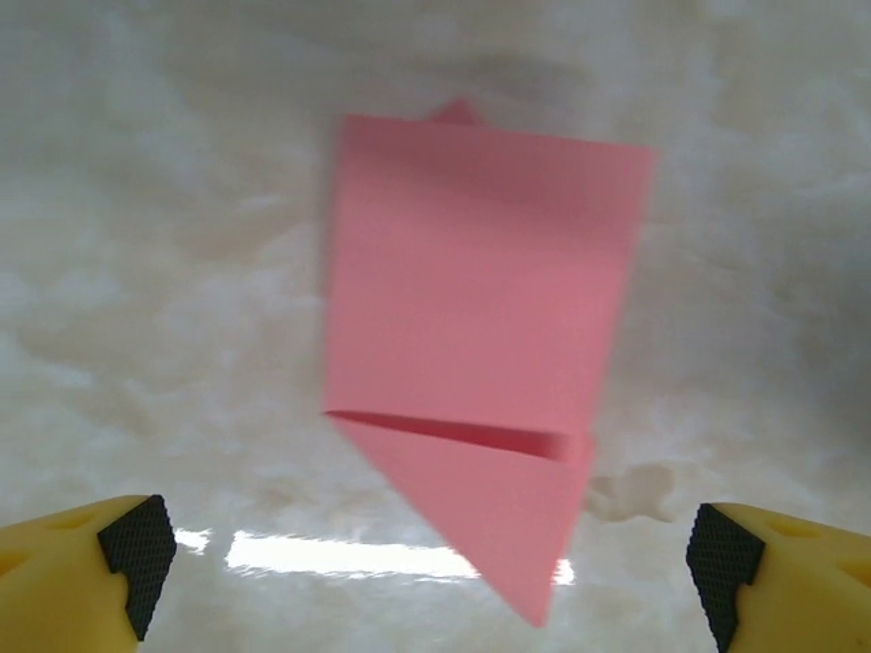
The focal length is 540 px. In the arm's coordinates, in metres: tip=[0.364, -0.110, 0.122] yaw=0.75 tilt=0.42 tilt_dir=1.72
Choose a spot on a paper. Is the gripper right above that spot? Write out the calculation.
Paper: pixel (485, 241)
Spot straight below the gripper: (357, 392)
Gap right in the image ≈ 0.040 m
Gap up in the image ≈ 0.054 m
Image right, in the arm's axes = (cos(yaw), sin(yaw)) = (cos(0.75), sin(0.75)) = (0.732, 0.682)
Image up, in the arm's axes = (-sin(yaw), cos(yaw)) = (-0.682, 0.732)
Move = gap right × image right + gap up × image up = 0.040 × (0.732, 0.682) + 0.054 × (-0.682, 0.732) = (-0.008, 0.067) m
New position = tip + move = (0.364, -0.110) + (-0.008, 0.067) = (0.356, -0.043) m
Distance to move = √((-0.008)² + 0.067²) = 0.067 m
Lined up (within 0.02 m)? 0.067 ≥ 0.02, so no
